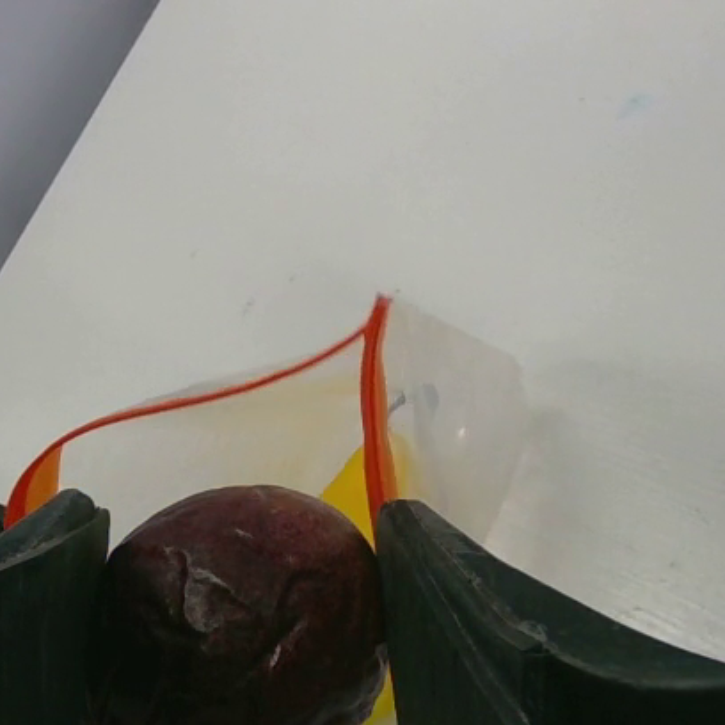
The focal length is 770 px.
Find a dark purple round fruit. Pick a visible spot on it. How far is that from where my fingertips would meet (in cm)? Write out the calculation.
Where the fingertips would meet: at (240, 517), depth ≈ 14.9 cm
Dark purple round fruit: at (235, 656), depth ≈ 11.8 cm
Forward = object depth − fingertip depth = 11.8 − 14.9 = -3.1 cm
Right of the fingertips ≈ 0.0 cm
Down from the fingertips ≈ 1.8 cm
Distance = √(forward² + right² + down²) = √((-3.1)² + 0.0² + 1.8²) = 3.6 cm
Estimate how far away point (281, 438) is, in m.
0.469
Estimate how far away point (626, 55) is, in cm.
44.7
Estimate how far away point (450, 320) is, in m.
0.444
